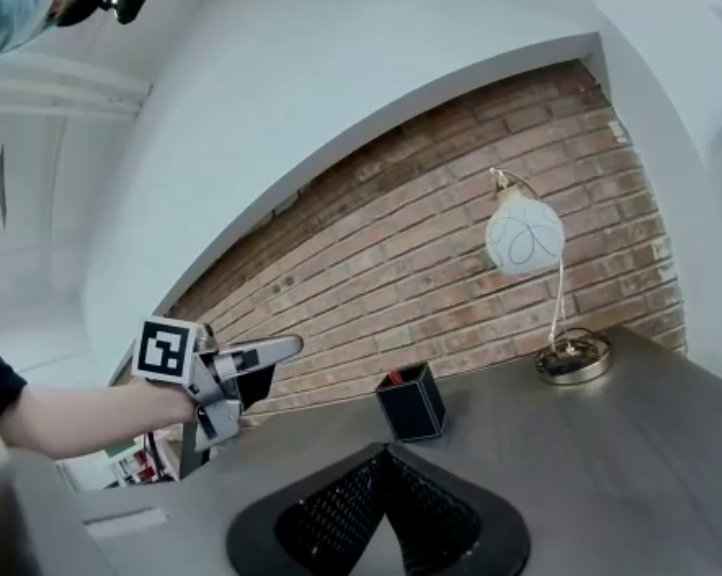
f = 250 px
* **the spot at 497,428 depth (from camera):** 31.8 cm.
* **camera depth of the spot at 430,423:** 37.0 cm.
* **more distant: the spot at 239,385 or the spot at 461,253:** The spot at 461,253.
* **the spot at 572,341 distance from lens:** 38.3 cm.
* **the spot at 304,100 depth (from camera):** 59.7 cm.
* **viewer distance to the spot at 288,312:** 85.0 cm.
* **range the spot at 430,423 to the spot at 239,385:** 30.9 cm.
